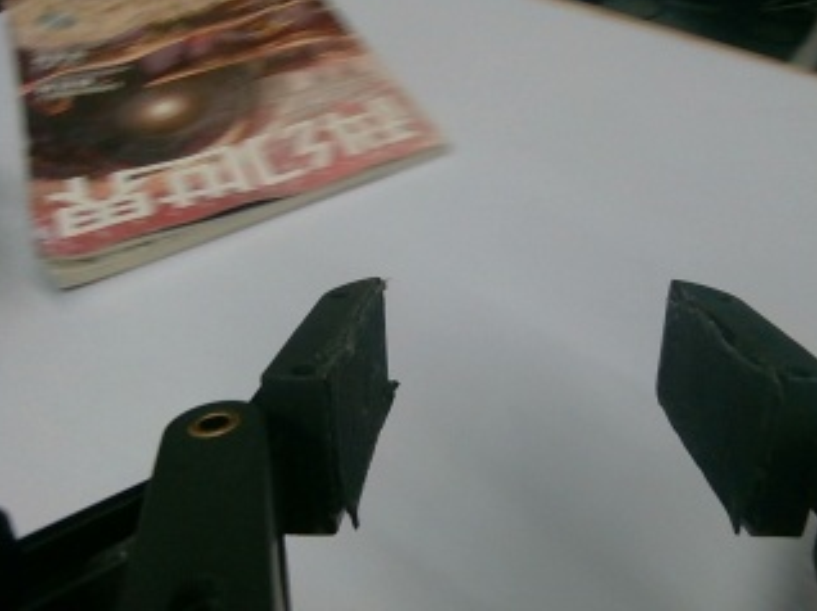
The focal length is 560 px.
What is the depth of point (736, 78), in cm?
34.7
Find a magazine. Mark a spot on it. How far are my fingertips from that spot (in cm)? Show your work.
Where the fingertips would meet: at (523, 335), depth ≈ 11.2 cm
Magazine: at (206, 137), depth ≈ 30.5 cm
Ahead = object depth - fingertip depth = 30.5 - 11.2 = 19.3 cm
Right of the fingertips ≈ -15.9 cm
Down from the fingertips ≈ -9.7 cm
Total distance = √(ahead² + right² + down²) = √(19.3² + (-15.9)² + (-9.7)²) = 26.8 cm
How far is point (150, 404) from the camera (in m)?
0.210
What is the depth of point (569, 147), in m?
0.304
